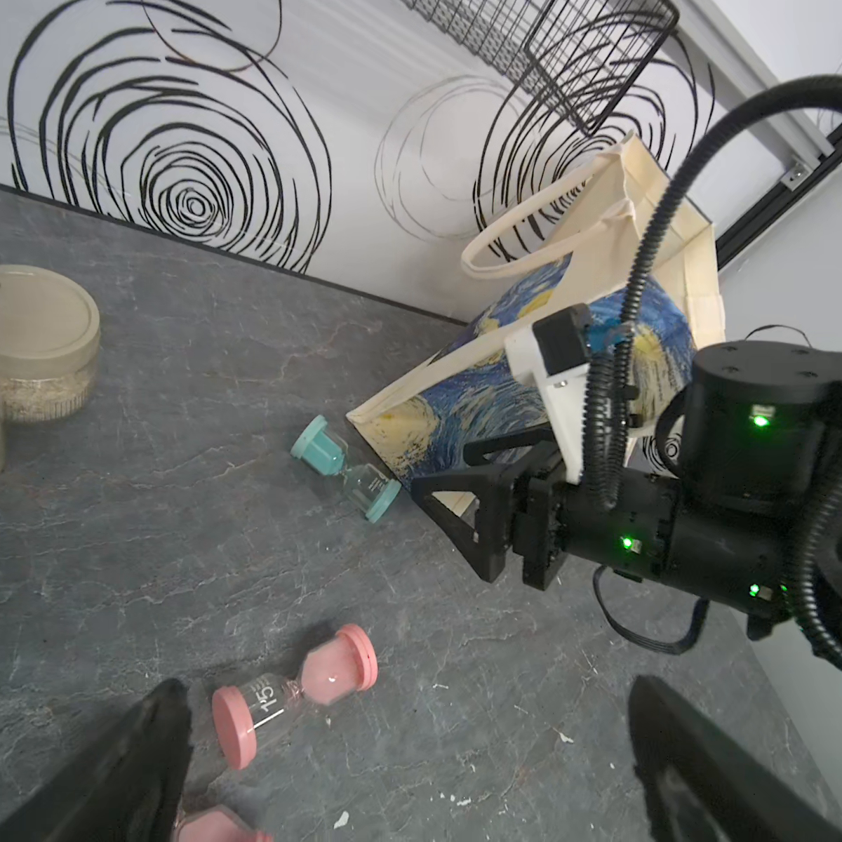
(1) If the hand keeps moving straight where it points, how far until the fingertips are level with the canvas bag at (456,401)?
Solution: Looking down the gripper's axis, the fingertips are behind the canvas bag at (456,401) by 35.8 centimetres.
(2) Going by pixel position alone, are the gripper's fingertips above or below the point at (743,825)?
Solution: In the photo, the gripper's fingertips are above the point at (743,825).
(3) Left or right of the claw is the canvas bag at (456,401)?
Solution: Compared with the jaws, the canvas bag at (456,401) is off to the right.
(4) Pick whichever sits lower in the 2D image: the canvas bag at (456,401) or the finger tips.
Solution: The finger tips are lower in the 2D image.
